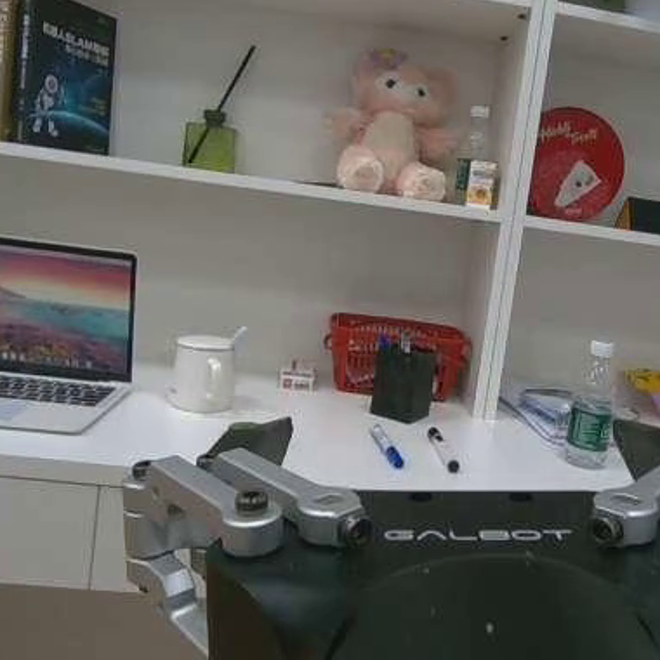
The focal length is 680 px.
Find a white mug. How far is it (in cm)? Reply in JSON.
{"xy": [200, 372], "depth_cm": 92.6}
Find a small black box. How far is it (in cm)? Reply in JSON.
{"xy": [403, 384], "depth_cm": 101.6}
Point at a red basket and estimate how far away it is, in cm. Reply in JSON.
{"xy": [355, 356], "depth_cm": 113.1}
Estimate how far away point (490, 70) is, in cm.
126.8
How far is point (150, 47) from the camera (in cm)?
120.6
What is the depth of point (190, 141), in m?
1.20
